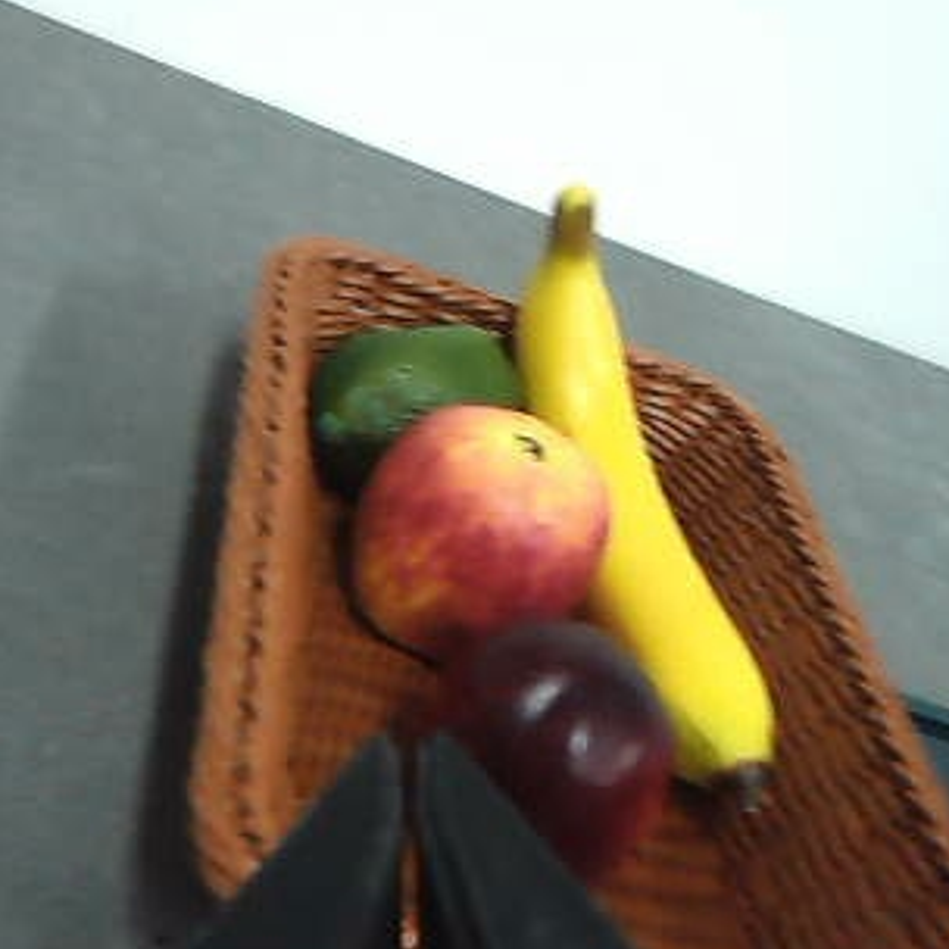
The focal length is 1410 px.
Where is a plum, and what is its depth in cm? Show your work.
Position in the image: (575, 741)
Edge pixels: (484, 637), (651, 819)
Size in the image = √((651 - 484)² + (819 - 637)²) = 247 px
Actual size ≈ 5.6 cm
Depth = focal length × actual size / size in the image = 1410 × 5.6 / 247 = 32.0 cm
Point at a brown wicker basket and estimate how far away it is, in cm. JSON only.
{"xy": [856, 922], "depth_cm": 35.1}
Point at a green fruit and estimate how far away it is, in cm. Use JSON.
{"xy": [410, 385], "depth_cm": 42.6}
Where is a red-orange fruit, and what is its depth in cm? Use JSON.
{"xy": [479, 526], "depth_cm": 37.0}
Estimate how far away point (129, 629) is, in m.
0.38
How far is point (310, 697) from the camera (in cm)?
37.3
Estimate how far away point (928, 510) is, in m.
0.67
